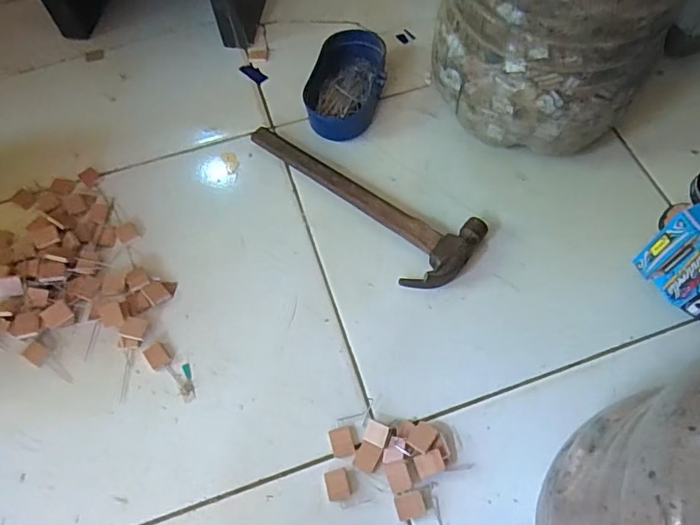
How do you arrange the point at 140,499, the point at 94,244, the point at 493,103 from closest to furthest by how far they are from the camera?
the point at 140,499 < the point at 493,103 < the point at 94,244

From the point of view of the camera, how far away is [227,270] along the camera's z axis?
56.6 centimetres

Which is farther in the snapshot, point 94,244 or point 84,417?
point 94,244

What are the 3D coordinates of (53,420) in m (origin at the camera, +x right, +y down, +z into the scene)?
(-0.276, 0.147, 0.497)

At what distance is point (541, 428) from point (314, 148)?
40.4cm

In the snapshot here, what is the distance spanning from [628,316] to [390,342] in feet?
0.806

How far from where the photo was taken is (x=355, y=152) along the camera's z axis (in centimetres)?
63.7

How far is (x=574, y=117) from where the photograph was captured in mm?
514

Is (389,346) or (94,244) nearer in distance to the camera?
(389,346)

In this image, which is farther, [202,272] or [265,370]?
[202,272]

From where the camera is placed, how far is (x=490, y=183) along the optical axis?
601 mm

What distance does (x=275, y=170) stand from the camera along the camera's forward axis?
2.049ft

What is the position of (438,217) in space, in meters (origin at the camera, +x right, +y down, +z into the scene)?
(0.101, -0.052, 0.583)

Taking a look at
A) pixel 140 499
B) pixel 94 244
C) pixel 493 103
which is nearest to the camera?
pixel 140 499

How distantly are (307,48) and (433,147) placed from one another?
0.234 metres

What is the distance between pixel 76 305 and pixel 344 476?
1.058 ft

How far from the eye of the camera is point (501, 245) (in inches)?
22.01

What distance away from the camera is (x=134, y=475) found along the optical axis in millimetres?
472

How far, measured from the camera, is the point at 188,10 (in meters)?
0.776

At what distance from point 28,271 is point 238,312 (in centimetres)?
22.5

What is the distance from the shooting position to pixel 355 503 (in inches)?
17.51

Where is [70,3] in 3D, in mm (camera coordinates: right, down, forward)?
(-385, -358, 736)

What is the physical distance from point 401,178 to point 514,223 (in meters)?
0.141
